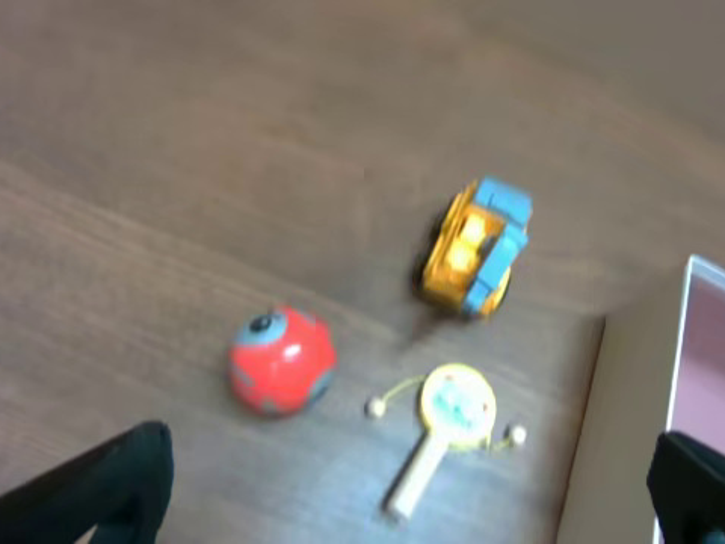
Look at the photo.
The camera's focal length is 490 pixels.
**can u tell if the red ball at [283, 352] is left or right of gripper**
Looks like left.

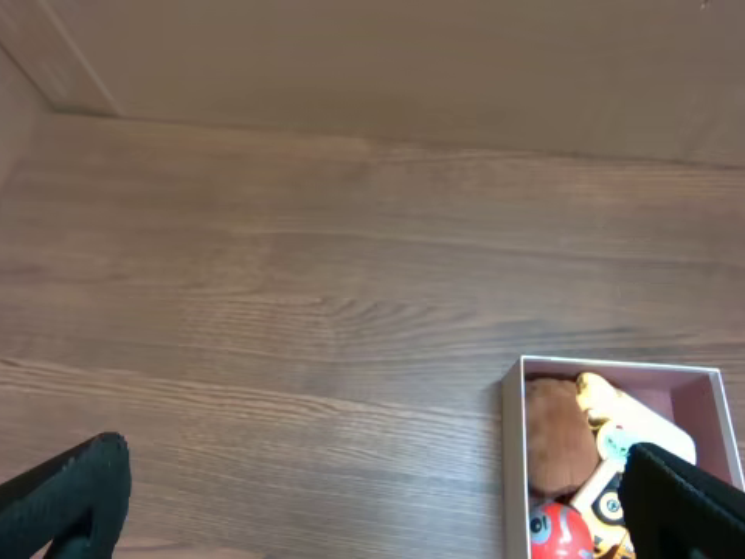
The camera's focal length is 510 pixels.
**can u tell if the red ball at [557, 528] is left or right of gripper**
Looks like right.

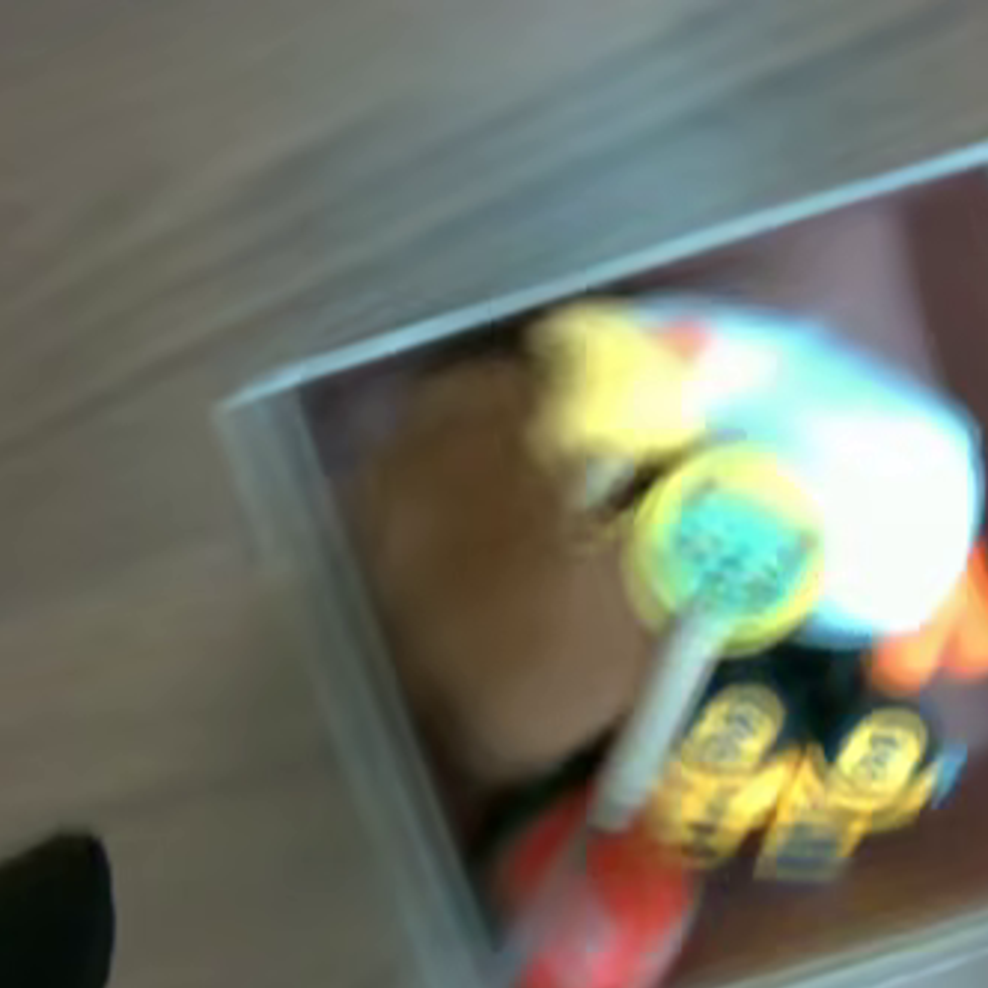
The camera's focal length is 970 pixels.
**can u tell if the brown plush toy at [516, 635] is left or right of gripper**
Looks like left.

